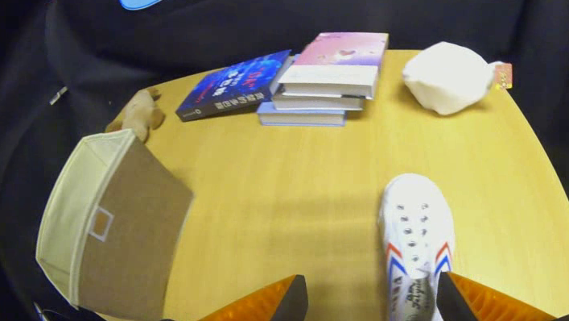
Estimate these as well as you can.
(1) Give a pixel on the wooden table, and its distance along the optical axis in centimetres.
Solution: x=302, y=197, 37.0cm
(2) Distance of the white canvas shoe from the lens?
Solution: 22.3cm
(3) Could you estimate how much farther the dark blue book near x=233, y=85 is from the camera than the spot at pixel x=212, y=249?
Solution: 19.5cm
